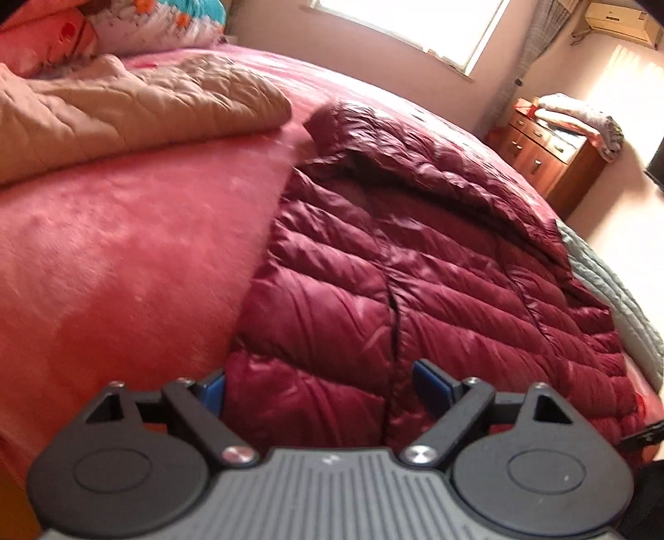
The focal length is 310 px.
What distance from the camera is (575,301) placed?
333mm

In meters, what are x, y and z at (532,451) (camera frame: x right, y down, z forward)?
(0.046, 0.036, 0.053)

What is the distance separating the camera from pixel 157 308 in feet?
0.474

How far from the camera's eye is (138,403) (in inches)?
3.15

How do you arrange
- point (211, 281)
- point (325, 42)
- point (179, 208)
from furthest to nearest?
point (325, 42)
point (179, 208)
point (211, 281)

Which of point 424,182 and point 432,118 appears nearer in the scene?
point 424,182

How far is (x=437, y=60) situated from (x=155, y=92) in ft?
7.960

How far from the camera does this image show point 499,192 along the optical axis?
0.368m

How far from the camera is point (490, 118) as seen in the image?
203.6 centimetres

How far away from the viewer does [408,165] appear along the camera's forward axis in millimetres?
295

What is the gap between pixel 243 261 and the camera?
19.3 centimetres

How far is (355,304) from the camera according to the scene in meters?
0.167

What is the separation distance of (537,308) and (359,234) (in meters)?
0.199

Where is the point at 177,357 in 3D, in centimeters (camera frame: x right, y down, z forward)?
(-7.3, 3.0, 13.3)

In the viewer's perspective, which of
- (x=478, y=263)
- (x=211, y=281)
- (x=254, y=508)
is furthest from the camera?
(x=478, y=263)

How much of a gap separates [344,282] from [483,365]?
10.4cm

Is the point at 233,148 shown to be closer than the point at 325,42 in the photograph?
Yes

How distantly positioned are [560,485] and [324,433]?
4.13 inches

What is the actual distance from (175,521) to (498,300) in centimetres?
26.2

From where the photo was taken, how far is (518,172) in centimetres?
170.7

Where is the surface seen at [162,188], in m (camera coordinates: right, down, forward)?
(-0.136, -0.086, 0.214)

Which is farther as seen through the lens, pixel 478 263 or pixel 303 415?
pixel 478 263

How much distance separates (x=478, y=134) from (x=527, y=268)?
2500 millimetres
